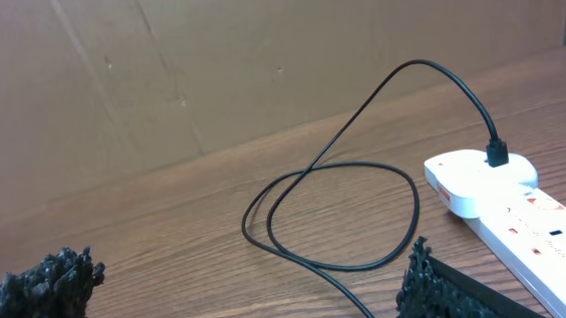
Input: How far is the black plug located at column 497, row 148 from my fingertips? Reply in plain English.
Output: Distance from the claw tips to the black plug located at column 497, row 148 is estimated at 0.271 m.
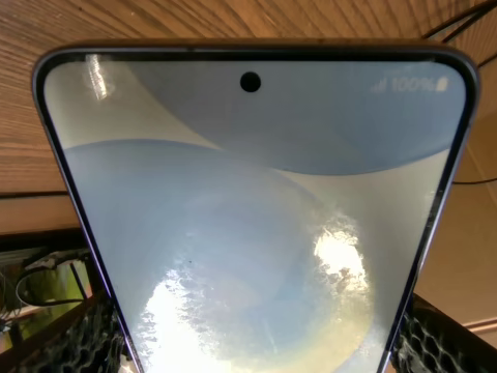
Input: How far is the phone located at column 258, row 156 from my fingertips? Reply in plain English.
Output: Distance from the claw tips to the phone located at column 258, row 156 is estimated at 0.049 m.
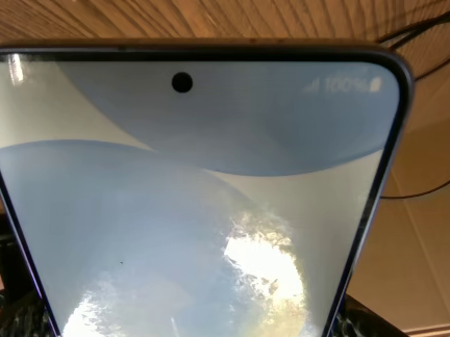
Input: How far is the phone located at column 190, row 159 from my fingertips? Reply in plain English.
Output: Distance from the claw tips to the phone located at column 190, row 159 is estimated at 0.048 m.
